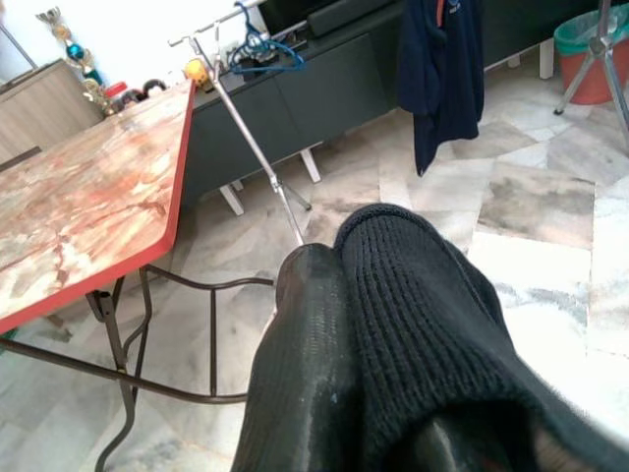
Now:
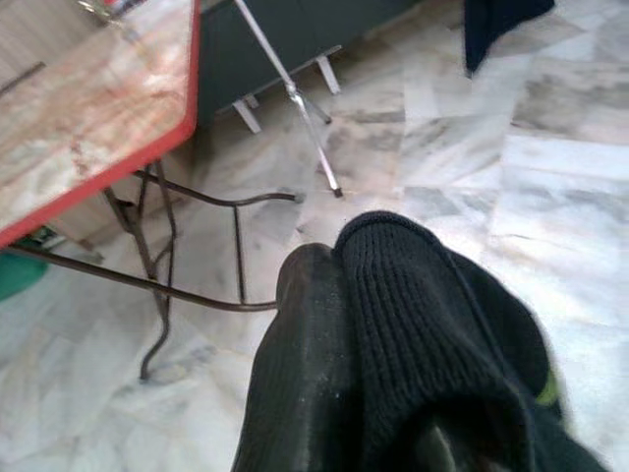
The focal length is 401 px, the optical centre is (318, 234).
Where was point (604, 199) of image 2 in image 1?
[565, 298]
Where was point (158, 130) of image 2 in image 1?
[140, 243]
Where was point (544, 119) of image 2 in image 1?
[507, 219]
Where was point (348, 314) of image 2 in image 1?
on the gripper
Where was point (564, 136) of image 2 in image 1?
[526, 235]
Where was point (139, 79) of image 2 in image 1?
[127, 184]
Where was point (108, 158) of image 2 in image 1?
[88, 267]
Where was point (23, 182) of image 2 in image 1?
[1, 280]
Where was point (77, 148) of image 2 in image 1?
[59, 251]
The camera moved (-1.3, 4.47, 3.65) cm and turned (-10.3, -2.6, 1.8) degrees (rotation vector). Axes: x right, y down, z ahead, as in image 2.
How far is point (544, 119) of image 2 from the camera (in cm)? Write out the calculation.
Match in image 1: (507, 219)
Lens distortion: small
Without the rotation = (507, 219) rotated by (10.3, 2.6, -1.8) degrees = (533, 138)
Shift in y = 138 − 119 = 19 px
Pixels from centre = 138 − 234 = -96 px
Depth = (focal length × move down − pixels from centre × move ahead) / shift = (401 × 4.47 − (-96) × 3.65) / 19 = (1792.47 − (-350.4)) / 19 = 2142.87 / 19 = 112.8 cm
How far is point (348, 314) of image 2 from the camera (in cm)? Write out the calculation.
Match in image 1: it moves with the camera, so can't triangulate
Depth ≈ 7.0 cm
